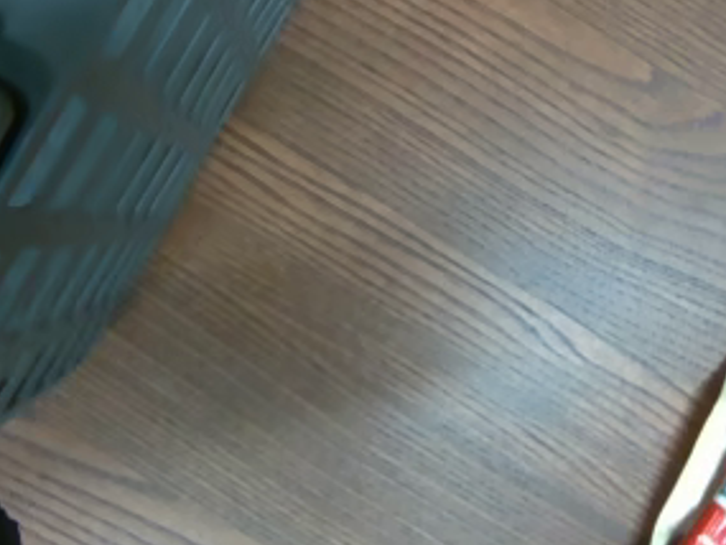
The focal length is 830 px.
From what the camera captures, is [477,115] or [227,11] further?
[477,115]

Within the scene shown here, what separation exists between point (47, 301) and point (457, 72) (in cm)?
21.6

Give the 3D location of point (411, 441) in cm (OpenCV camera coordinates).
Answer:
(2.3, 7.8, 38.6)

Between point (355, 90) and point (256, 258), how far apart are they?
9.0 centimetres

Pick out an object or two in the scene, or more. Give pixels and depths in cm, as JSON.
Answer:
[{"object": "basket", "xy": [14, 92], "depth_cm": 14.6}]

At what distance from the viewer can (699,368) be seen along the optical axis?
1.253ft

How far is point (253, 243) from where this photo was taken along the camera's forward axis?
388 mm

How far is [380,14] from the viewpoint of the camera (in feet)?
1.26

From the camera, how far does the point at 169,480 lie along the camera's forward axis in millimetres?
391

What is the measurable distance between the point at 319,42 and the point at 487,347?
163 millimetres

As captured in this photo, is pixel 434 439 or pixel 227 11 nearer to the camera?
pixel 227 11

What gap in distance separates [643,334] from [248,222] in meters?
0.19

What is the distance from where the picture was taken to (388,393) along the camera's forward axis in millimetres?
386

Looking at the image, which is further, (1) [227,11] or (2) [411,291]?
(2) [411,291]

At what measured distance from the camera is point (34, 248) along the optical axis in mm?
210

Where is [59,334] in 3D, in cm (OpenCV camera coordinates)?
(-10.5, 2.2, 30.3)

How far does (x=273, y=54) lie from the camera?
0.39m

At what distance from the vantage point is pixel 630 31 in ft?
1.25
